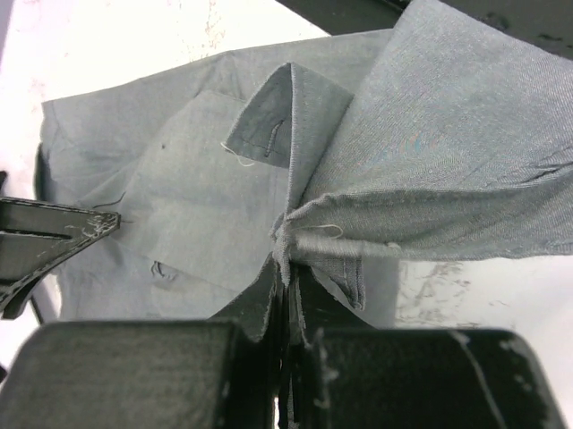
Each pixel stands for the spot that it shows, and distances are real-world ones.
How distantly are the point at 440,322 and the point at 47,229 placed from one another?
0.924 feet

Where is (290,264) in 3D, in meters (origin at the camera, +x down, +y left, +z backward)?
(0.017, 0.000, -0.123)

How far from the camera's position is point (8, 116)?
500 mm

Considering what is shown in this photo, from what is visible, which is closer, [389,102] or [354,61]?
[389,102]

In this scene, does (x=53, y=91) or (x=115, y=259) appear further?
(x=53, y=91)

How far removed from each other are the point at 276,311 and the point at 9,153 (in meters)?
0.60

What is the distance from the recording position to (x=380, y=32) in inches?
8.60

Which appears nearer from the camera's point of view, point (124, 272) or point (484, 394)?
point (484, 394)

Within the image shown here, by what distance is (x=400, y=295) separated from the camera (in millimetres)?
241

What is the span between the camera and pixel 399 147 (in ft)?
0.48

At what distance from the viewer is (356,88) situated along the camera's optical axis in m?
0.22

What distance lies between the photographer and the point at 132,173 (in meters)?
0.34

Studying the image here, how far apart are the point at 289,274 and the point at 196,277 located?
0.724ft

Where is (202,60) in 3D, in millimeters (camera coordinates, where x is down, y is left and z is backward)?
(-135, 77, -303)

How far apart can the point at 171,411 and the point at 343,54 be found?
0.24m

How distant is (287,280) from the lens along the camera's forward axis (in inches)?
4.28

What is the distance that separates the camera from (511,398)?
0.03 m
